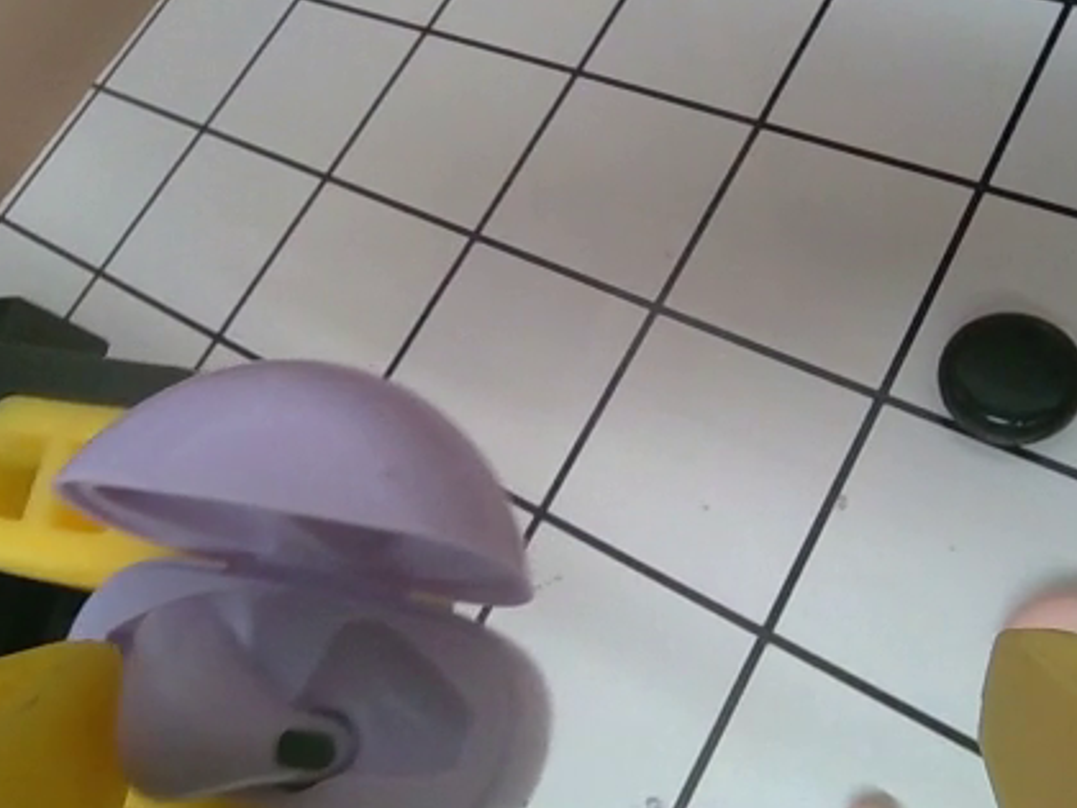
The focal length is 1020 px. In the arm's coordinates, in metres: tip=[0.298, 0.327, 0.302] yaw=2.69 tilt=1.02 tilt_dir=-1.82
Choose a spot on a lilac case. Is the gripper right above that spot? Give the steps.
Lilac case: at (332, 511)
Going straight down, the gripper lands at: (556, 690)
Error right in the picture ≈ -0.014 m
Error up in the picture ≈ 0.012 m
Picture right, in the arm's axes = (cos(yaw), sin(yaw)) = (cos(2.69), sin(2.69)) = (-0.900, 0.436)
Picture up, in the arm's axes = (-sin(yaw), cos(yaw)) = (-0.436, -0.900)
Move = error right × picture right + error up × picture up = -0.014 × (-0.900, 0.436) + 0.012 × (-0.436, -0.900) = (0.007, -0.017) m
Goal = tip + move = (0.298, 0.327) + (0.007, -0.017) = (0.305, 0.310) m
Distance to move = √(0.007² + (-0.017)²) = 0.018 m
Lined up (within 0.02 m)? 0.018 < 0.02, so yes
